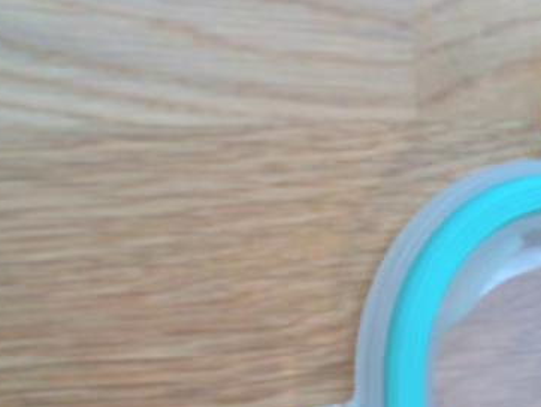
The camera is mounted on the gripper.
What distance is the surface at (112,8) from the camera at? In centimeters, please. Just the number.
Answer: 13.6
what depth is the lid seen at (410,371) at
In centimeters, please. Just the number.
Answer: 14.5
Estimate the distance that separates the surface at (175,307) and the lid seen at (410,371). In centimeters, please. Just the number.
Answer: 4.0
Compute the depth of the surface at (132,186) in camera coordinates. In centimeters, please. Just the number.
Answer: 13.6
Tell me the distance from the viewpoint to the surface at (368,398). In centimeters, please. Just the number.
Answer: 14.7
